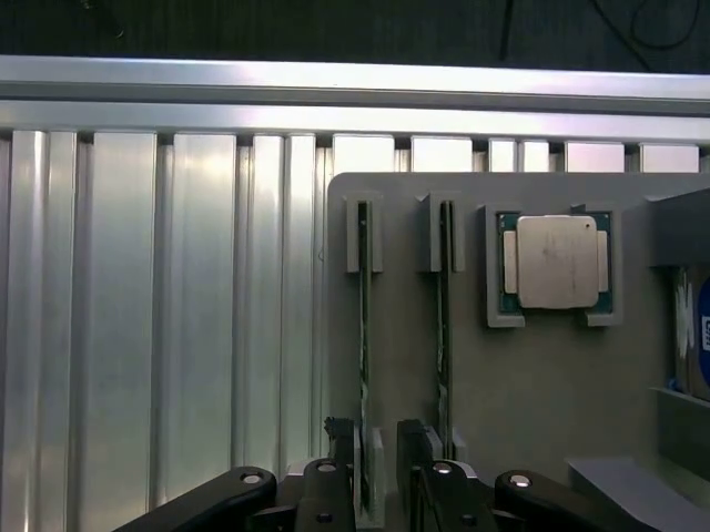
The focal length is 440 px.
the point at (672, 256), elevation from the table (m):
0.022
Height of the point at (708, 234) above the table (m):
0.042
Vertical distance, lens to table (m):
0.220
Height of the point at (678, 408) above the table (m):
0.023
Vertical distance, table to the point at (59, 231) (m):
0.000
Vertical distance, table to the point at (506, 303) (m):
0.020
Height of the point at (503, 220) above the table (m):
0.020
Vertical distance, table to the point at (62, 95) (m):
0.000
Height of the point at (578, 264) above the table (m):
0.024
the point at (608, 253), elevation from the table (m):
0.020
